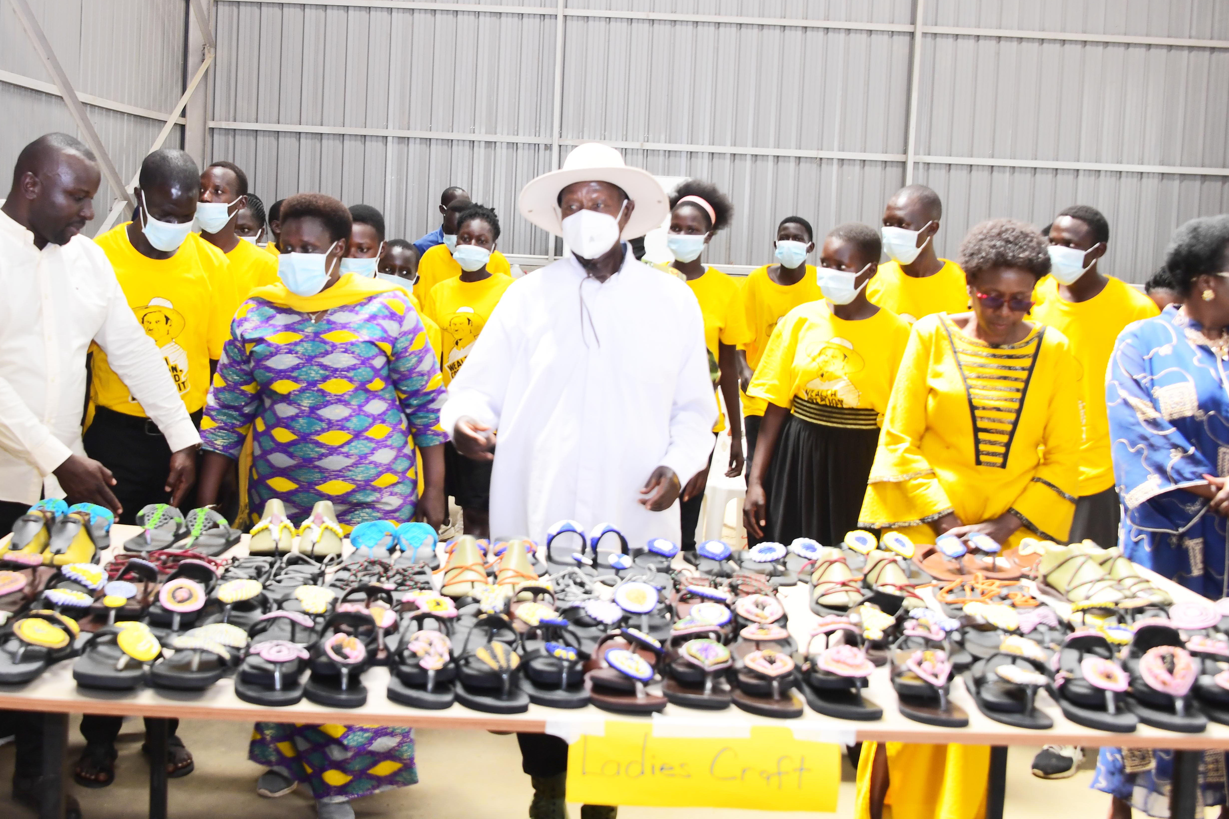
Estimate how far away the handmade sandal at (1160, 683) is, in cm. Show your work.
Edges: (1153, 620), (1169, 730)
Actual span: about 18.7 cm
Span in pixels = sqrt((1169 - 1153)^2 + (730 - 620)^2) = 111 px
Focal length: about 1310 px
Distance = focal length * actual span / span in pixels = 1310 * 18.7 / 111 = 220.7 cm
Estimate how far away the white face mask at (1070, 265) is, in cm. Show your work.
Edges: (1065, 246), (1065, 285)
Actual span: about 11.3 cm
Span in pixels = 285 - 246 = 39 px
Distance = focal length * actual span / span in pixels = 1310 * 11.3 / 39 = 379.6 cm
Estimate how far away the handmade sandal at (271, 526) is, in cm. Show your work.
Edges: (271, 498), (271, 554)
Actual span: about 12.9 cm
Span in pixels = 554 - 498 = 56 px
Distance = focal length * actual span / span in pixels = 1310 * 12.9 / 56 = 301.8 cm
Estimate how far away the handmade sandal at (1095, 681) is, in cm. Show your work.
Edges: (1095, 631), (1095, 728)
Actual span: about 16.2 cm
Span in pixels = 728 - 631 = 97 px
Distance = focal length * actual span / span in pixels = 1310 * 16.2 / 97 = 218.8 cm
